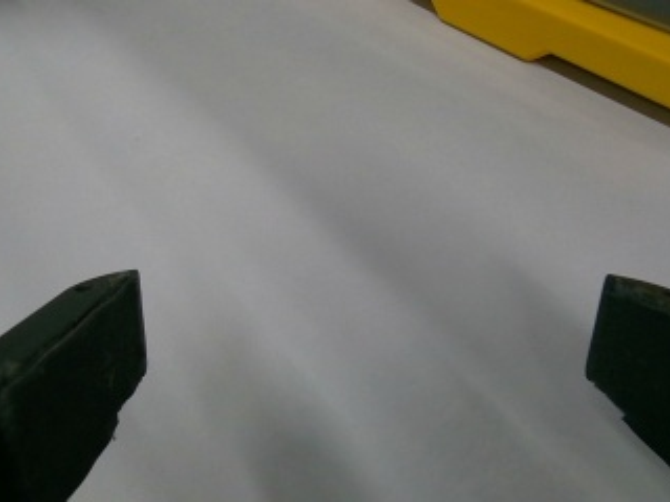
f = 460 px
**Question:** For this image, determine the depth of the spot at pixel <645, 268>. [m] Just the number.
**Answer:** 0.142

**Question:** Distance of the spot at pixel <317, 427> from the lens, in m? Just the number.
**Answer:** 0.118

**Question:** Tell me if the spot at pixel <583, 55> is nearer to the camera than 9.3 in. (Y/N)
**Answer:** Y.

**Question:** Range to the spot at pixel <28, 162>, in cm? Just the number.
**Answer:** 17.7

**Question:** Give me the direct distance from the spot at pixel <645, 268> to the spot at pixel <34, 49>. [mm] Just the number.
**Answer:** 281

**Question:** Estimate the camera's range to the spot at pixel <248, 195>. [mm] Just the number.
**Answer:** 163

